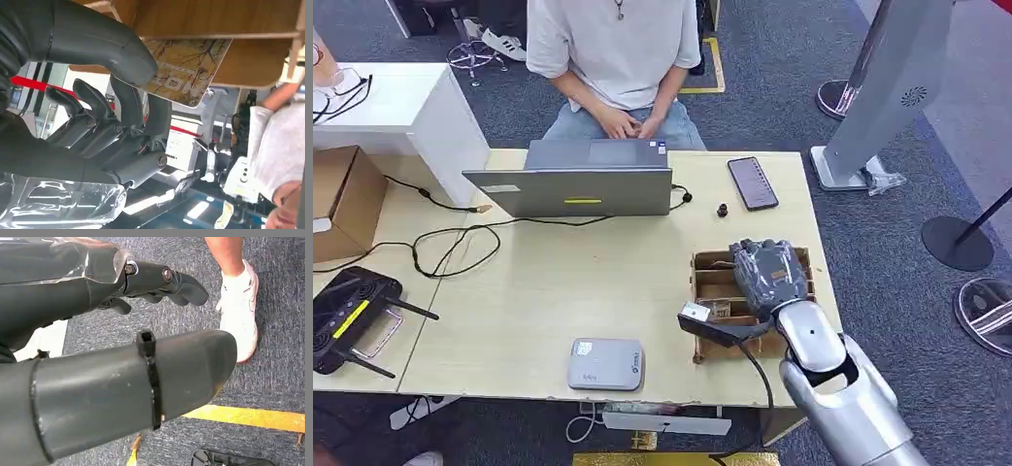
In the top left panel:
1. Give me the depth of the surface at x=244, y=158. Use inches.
Around 70.6 inches.
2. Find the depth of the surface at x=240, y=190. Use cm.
Approximately 180.0 centimeters.
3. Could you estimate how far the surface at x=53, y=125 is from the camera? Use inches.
Maybe 111.3 inches.
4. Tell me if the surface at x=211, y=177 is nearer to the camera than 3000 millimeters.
yes
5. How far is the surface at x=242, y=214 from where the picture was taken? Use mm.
I'd say 1888 millimeters.
